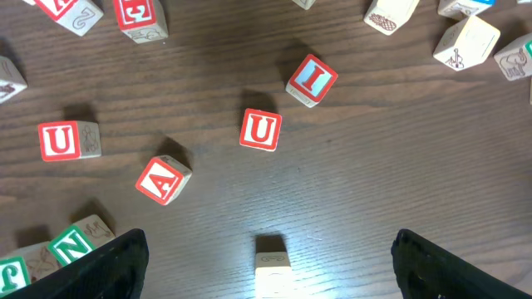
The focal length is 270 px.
TCP to the cube at pixel (468, 41) along tool axis - 6.6 in
delta to the green block at pixel (71, 246) (gripper frame) - left: 6.2 in; down: 3.6 in; forward: 3.4 in
up-down alignment to the cube at pixel (468, 41), tool frame - up: 2.2 in
L/R of the cube at pixel (468, 41) w.r.t. gripper - right
